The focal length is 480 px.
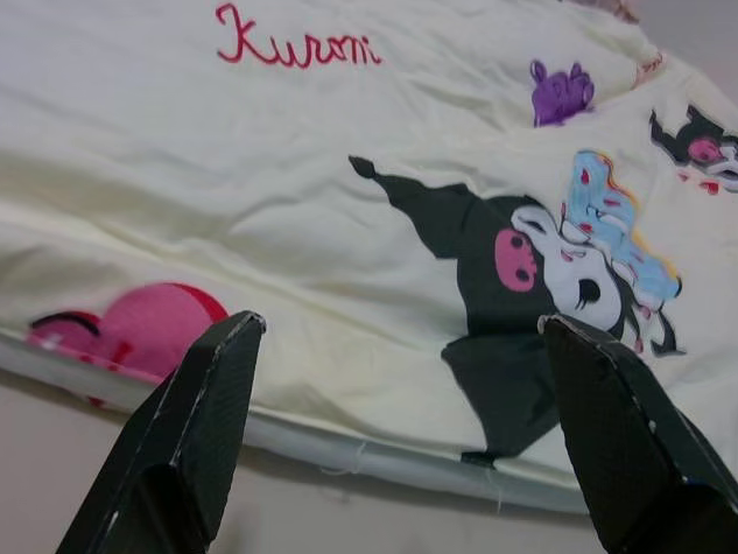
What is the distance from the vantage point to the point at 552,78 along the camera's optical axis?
0.472 m

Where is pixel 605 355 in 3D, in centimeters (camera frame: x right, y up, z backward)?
(4.1, -1.4, -8.2)

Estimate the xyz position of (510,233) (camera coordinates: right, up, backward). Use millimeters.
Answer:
(88, 27, -296)

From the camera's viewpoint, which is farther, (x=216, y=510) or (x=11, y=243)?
(x=11, y=243)

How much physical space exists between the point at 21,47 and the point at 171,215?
10.5 centimetres

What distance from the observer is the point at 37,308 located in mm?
166

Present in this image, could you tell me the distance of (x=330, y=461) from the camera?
7.85 inches

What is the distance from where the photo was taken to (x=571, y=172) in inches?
15.09

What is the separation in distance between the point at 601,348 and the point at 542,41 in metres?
0.509

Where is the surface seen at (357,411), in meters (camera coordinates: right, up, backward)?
(-0.005, -0.056, -0.196)

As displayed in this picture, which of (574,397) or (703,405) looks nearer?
(574,397)

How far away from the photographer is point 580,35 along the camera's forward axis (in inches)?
21.78

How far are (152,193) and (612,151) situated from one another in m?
0.415

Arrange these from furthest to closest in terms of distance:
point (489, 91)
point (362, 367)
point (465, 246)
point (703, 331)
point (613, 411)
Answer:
point (489, 91) > point (703, 331) > point (465, 246) > point (362, 367) > point (613, 411)

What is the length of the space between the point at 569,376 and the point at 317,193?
173mm

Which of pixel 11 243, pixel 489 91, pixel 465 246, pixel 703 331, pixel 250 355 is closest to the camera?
pixel 250 355

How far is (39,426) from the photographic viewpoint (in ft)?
0.575

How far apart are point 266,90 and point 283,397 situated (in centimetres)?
18.2

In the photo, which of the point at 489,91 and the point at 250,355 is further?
the point at 489,91

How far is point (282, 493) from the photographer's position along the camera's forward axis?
7.84 inches

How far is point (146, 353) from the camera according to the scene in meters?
0.173

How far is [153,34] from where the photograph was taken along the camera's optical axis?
0.259m

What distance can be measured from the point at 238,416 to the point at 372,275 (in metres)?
0.150
